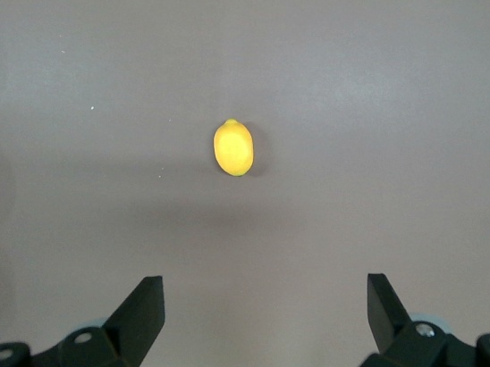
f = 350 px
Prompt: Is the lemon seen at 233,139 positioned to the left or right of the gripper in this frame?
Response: left

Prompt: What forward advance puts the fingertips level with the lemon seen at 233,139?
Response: 37 cm

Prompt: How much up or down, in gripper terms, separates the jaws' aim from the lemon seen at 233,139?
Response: up 4 cm

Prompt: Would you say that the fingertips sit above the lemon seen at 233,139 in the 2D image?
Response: no

